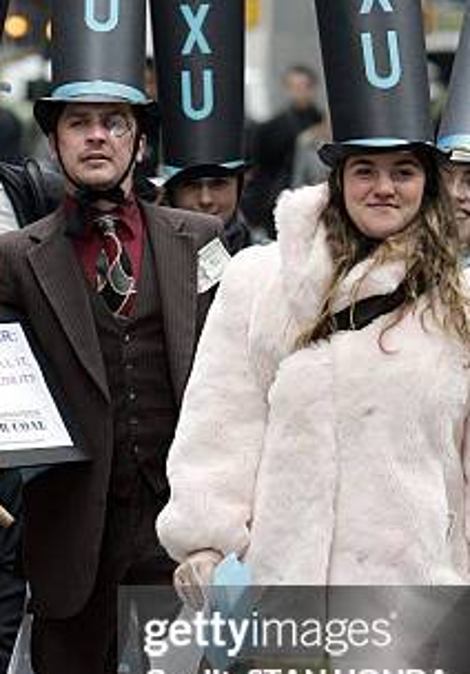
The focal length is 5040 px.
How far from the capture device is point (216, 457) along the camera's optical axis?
9253 mm

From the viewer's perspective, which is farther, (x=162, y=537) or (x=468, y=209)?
(x=468, y=209)

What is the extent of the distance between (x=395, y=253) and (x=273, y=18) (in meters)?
62.0

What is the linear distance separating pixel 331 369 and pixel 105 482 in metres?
1.09

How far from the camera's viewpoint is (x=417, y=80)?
946 cm

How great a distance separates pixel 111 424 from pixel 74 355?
0.52 feet

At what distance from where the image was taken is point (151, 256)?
1034cm

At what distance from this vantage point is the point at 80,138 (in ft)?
33.8

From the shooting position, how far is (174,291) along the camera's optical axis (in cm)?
1028

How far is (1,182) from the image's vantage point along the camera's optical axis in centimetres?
1127

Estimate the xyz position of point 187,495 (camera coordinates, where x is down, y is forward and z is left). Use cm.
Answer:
(29, 921, 9)

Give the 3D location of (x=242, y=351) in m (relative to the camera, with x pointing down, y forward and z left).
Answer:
(0.03, 9.32, -0.01)

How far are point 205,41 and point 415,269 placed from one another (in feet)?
7.37

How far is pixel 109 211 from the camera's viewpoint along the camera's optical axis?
406 inches

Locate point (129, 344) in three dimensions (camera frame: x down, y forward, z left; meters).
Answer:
(0.02, 10.23, 0.21)

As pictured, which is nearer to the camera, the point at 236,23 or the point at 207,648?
the point at 207,648

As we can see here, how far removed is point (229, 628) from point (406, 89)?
1070 mm

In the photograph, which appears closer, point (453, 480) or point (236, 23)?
point (453, 480)

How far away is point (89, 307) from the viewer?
10.2 m

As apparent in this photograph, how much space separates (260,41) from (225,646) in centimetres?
5143

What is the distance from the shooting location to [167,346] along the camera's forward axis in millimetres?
10224
